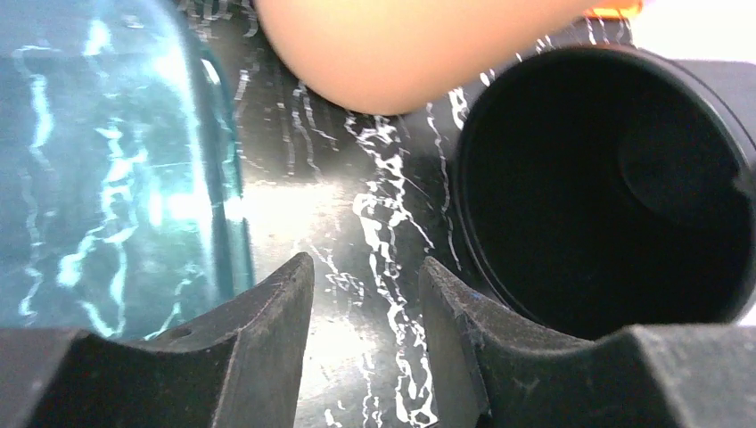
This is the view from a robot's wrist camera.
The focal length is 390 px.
the bucket at pixel (x=604, y=191) horizontal side vs hand	Right.
the bucket at pixel (x=604, y=191) observed depth	366 millimeters.
